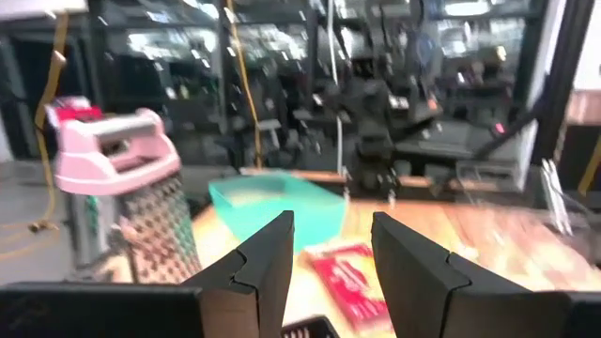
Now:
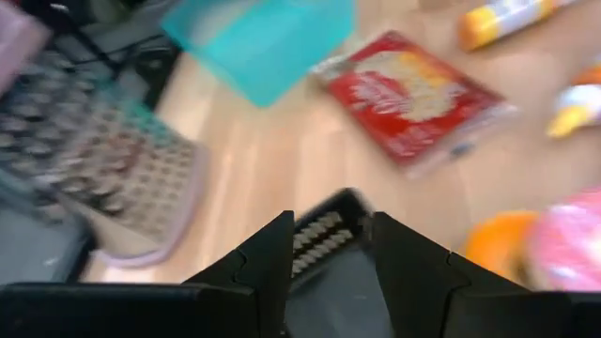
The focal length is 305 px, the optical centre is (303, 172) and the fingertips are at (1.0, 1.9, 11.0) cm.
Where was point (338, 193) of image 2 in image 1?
[315, 317]
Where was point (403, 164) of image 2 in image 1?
[357, 323]
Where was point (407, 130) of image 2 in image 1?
[363, 302]
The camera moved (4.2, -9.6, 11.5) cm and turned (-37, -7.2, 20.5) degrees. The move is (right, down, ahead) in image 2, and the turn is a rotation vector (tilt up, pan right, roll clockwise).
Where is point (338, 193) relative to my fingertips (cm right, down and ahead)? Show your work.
Same point in image 1: (315, 317)
Lens distortion: small
Corrected for the turn = (315, 317) rotated by (37, 7.2, -20.5) degrees = (365, 94)
Disparity in y = 94 - 193 = -99 px
Pixels from centre = 94 - 172 = -78 px
Depth = (focal length × move down - pixels from centre × move ahead) / disparity = (305 × (-9.6) - (-78) × 11.5) / (-99) = (-2928 - (-897)) / (-99) = -2031 / (-99) = 20.5 cm
Right of the camera = (x - centre x) × depth / focal length = (338 - 303) × 20.5 / 305 = 2.4 cm
Down from the camera = (y - centre y) × depth / focal length = (193 - 172) × 20.5 / 305 = 1.4 cm
From the fingertips = (right, down, depth) - fingertips = (2.4, 1.4, 20.5) - (1.0, 1.9, 11.0) = (1.4, -0.5, 9.5) cm
Between the fingers? no
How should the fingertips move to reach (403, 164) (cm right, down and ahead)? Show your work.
Same point in image 1: (357, 323)
Lens distortion: small
Corrected for the turn = (357, 323) rotated by (37, 7.2, -20.5) degrees = (406, 86)
Disparity in y = 86 - 164 = -78 px
Pixels from centre = 86 - 172 = -86 px
Depth = (focal length × move down - pixels from centre × move ahead) / disparity = (305 × (-9.6) - (-86) × 11.5) / (-78) = (-2928 - (-989)) / (-78) = -1939 / (-78) = 24.9 cm
Right of the camera = (x - centre x) × depth / focal length = (403 - 303) × 24.9 / 305 = 8.2 cm
Down from the camera = (y - centre y) × depth / focal length = (164 - 172) × 24.9 / 305 = -0.7 cm
From the fingertips = (right, down, depth) - fingertips = (8.2, -0.7, 24.9) - (1.0, 1.9, 11.0) = (7.2, -2.6, 13.9) cm
Between the fingers? no
